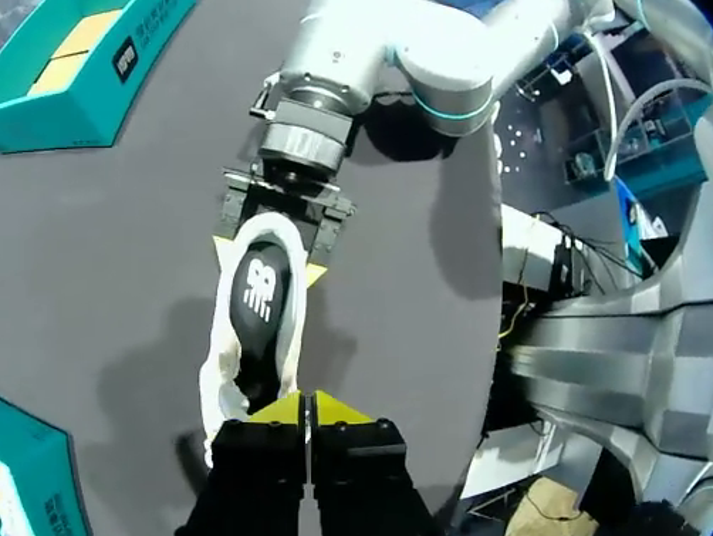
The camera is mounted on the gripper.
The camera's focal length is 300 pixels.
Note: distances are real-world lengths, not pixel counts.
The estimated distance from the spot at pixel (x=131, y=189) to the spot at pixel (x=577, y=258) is 118.4 cm.
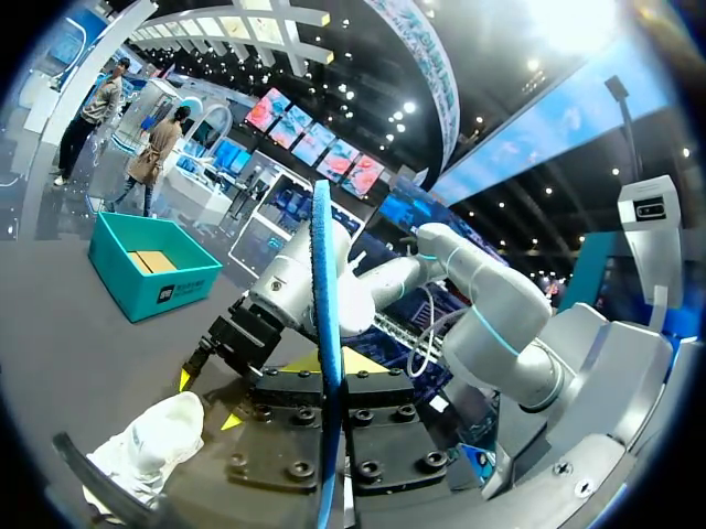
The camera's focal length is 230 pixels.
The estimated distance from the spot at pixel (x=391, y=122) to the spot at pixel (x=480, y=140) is 221.3 cm.
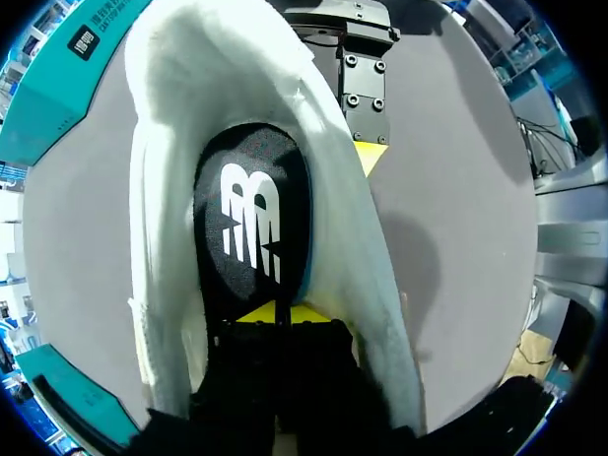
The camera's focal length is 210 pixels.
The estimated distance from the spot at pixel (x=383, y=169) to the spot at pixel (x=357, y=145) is 6.9 cm.
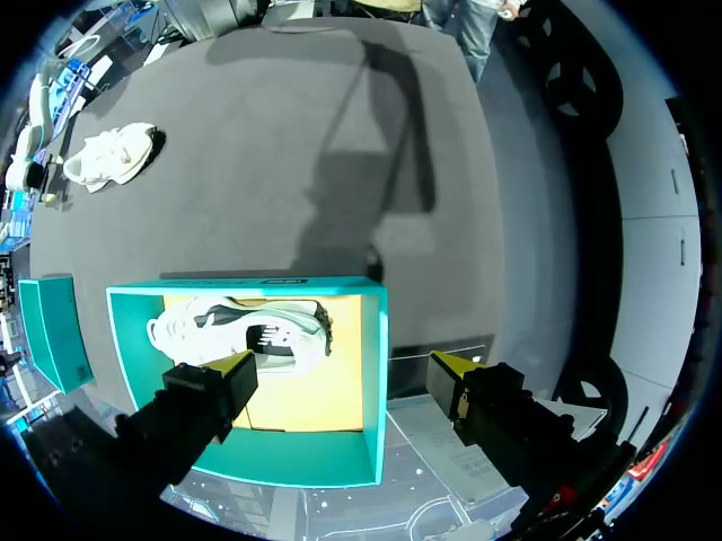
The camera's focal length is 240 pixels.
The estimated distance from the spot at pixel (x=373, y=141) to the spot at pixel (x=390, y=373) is 39.2 cm.
